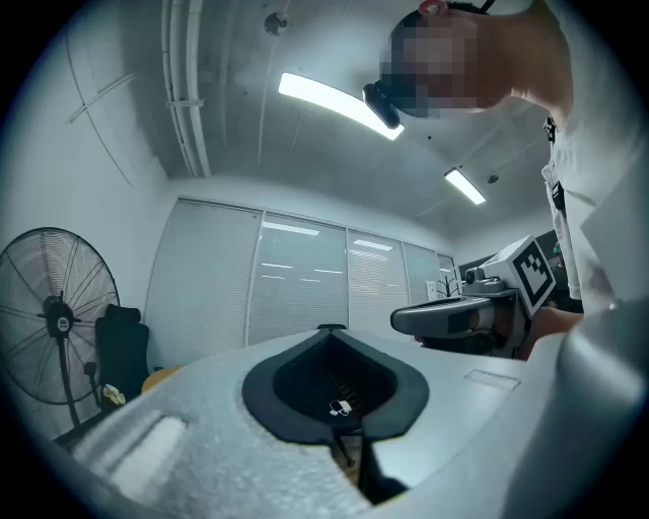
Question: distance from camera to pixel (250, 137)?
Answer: 1730mm

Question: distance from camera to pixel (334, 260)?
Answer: 1872mm

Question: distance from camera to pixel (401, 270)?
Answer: 2260mm

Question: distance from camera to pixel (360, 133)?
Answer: 1783mm

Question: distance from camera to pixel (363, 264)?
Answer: 2019mm

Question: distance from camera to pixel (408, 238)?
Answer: 2561mm

